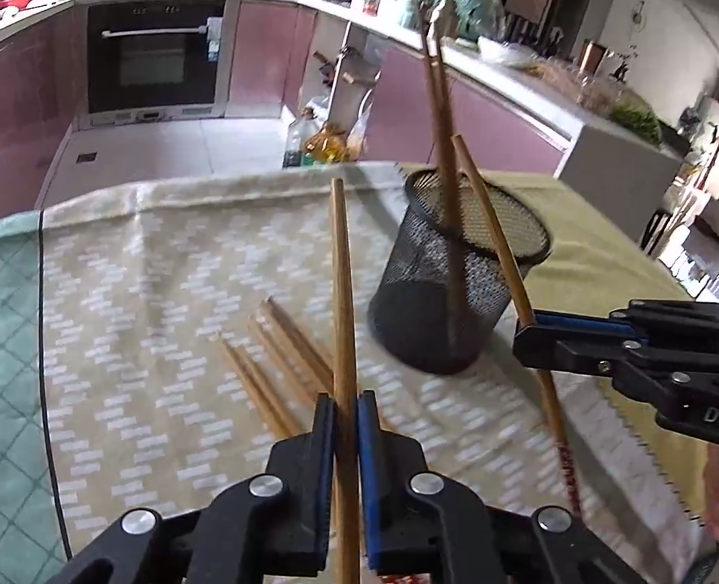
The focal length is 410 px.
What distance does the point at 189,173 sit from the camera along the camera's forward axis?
171.0 cm

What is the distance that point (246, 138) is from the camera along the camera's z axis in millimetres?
2073

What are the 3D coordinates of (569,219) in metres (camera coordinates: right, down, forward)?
(0.271, -0.094, 0.480)

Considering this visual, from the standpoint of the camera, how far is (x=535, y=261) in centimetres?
19.7

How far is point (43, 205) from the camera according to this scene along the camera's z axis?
132.7cm

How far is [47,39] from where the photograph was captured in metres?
1.095

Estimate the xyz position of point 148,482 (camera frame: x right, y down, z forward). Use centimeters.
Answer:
(-9.7, 8.8, 16.0)

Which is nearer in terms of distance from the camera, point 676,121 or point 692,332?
point 692,332

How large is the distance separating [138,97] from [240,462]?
2.385 metres

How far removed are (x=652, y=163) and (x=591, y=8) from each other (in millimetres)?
4011

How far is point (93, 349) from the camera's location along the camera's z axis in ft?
0.653

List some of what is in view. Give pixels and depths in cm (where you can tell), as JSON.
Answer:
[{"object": "black mesh cup", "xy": [458, 279]}, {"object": "oven", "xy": [159, 58], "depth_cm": 179.0}, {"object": "wooden chopstick", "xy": [342, 293], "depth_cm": 15.7}, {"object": "patterned tablecloth", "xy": [125, 333], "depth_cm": 21.3}]

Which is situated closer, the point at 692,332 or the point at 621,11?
the point at 692,332

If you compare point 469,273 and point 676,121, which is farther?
point 676,121

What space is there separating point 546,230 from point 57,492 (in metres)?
0.295

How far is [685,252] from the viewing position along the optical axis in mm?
3480

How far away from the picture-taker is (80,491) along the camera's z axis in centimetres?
14.3

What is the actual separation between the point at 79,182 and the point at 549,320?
1935 millimetres
